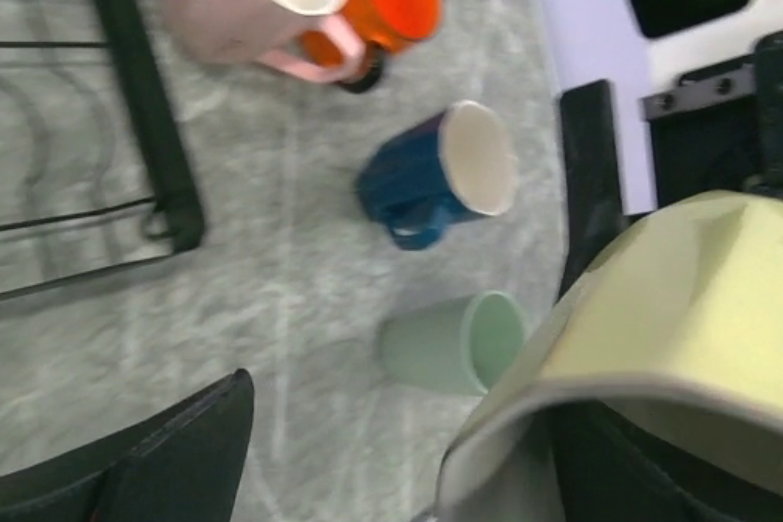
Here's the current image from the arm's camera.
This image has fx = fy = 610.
If y increases upward from the bottom of the image, is the y of the orange cup near (412,10) minus the y of the green cup near (455,346) positive or negative?
positive
Turn the image upside down: which of the orange cup near (412,10) or the green cup near (455,346) would now appear lower?
the orange cup
